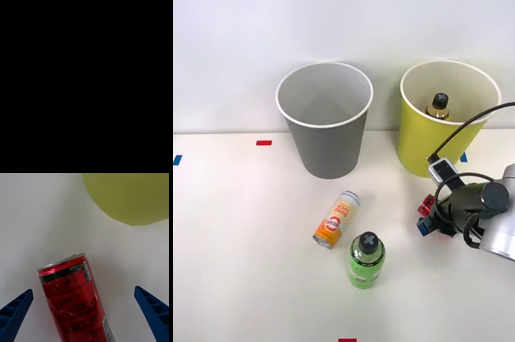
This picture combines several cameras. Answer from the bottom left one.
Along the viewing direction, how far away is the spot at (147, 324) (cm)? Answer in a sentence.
Relative to the camera, the spot at (147, 324) sits at a depth of 19.4 centimeters.
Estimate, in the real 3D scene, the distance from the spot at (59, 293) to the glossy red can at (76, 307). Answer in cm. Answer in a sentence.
A string stretched from the spot at (59, 293) to the glossy red can at (76, 307) would measure 1.8 centimeters.
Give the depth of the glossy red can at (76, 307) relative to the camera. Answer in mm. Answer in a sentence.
The camera sees the glossy red can at (76, 307) at a depth of 122 millimeters.
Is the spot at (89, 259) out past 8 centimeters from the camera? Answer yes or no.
yes
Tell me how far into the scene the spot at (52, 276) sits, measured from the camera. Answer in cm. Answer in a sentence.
From the viewpoint of this photo, the spot at (52, 276) is 12.0 centimeters away.
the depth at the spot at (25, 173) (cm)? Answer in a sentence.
The camera sees the spot at (25, 173) at a depth of 16.8 centimeters.
